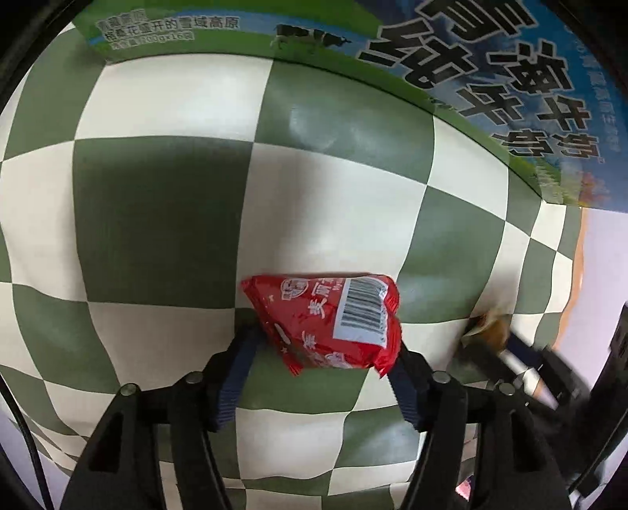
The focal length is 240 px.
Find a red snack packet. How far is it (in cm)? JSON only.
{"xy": [328, 320], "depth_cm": 8.3}
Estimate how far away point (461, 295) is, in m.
0.132
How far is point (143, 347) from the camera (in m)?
0.094
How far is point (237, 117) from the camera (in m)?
0.073
